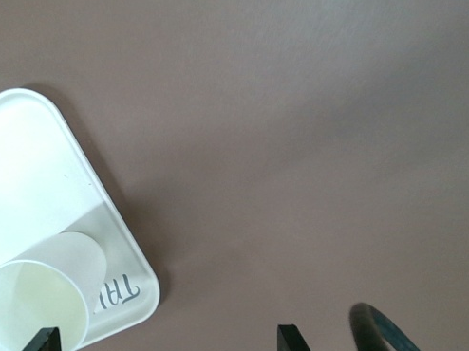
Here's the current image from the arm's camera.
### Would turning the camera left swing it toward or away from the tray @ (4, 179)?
toward

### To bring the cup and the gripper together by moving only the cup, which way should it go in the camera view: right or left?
right

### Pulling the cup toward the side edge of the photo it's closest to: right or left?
left

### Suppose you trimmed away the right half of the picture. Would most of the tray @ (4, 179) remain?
yes

